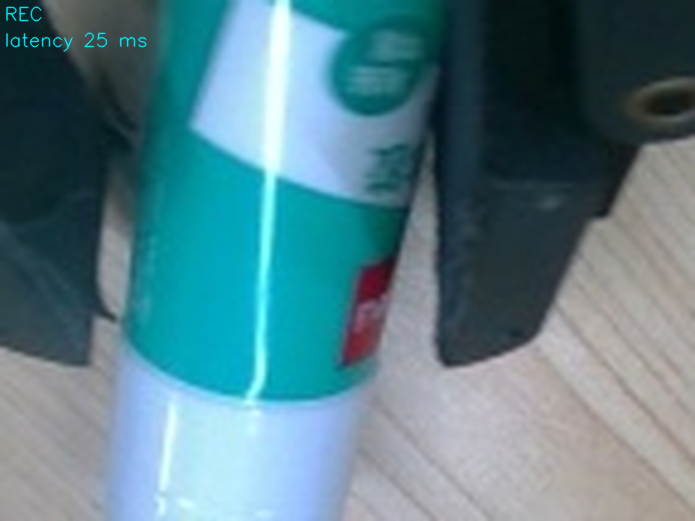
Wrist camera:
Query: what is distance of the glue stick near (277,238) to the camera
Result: That's 8.2 cm.
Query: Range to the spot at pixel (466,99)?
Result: 7.4 cm from the camera.
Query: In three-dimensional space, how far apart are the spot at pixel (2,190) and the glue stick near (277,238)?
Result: Somewhere around 2.1 cm.
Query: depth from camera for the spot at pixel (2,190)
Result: Somewhere near 7.4 cm.
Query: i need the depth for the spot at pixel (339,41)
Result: It's 7.7 cm away.
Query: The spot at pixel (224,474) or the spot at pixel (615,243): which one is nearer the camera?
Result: the spot at pixel (224,474)
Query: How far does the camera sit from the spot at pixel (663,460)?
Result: Depth: 12.6 cm.
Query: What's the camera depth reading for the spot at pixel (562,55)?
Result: I'd estimate 7.1 cm.
